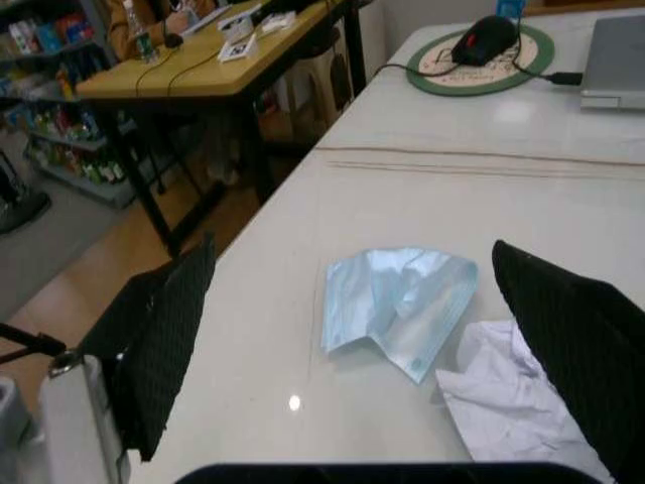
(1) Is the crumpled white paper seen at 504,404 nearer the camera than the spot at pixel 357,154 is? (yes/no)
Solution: yes
